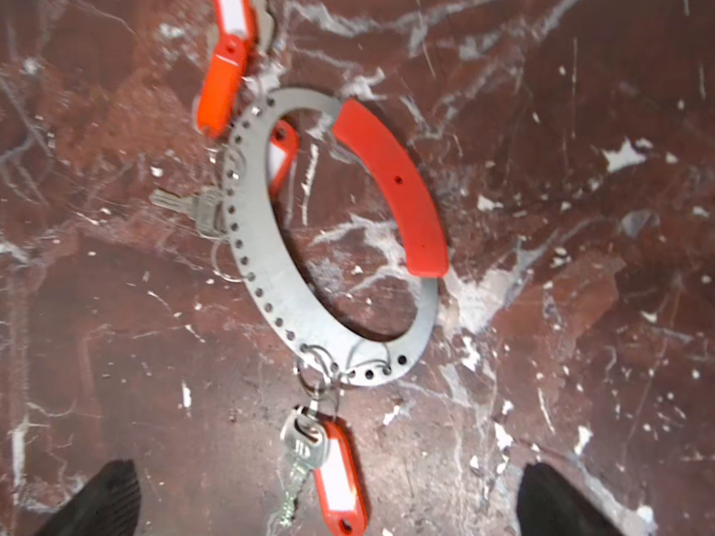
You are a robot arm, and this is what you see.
the red-tagged key located at column 340, row 493 side relative to gripper (left/right) = Right.
Up/down (gripper camera) from the gripper's centerline to the red-tagged key located at column 340, row 493 = Down.
